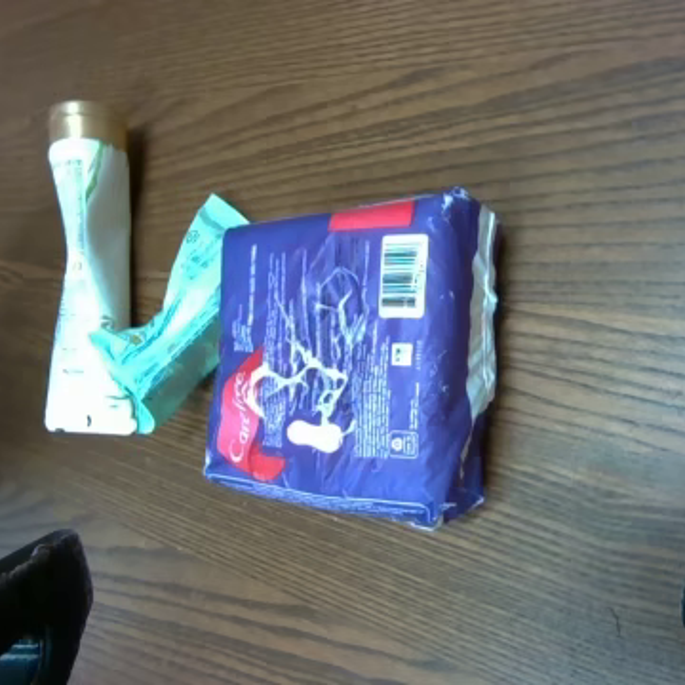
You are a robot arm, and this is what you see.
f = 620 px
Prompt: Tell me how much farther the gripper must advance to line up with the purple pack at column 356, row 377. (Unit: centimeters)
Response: 14.5 cm

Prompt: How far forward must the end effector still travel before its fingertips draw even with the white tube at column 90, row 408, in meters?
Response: 0.237 m

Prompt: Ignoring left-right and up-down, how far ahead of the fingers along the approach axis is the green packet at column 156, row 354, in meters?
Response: 0.224 m

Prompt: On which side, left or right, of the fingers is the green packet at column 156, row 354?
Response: Left

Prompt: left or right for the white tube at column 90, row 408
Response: Left

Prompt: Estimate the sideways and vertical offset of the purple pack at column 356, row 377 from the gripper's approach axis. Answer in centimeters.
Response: 1.1 cm left / 4.4 cm down

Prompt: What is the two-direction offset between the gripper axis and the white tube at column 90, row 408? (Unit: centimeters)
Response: 17.2 cm left / 11.4 cm down

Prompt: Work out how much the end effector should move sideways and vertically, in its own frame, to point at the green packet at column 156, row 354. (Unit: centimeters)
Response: 12.2 cm left / 7.3 cm down

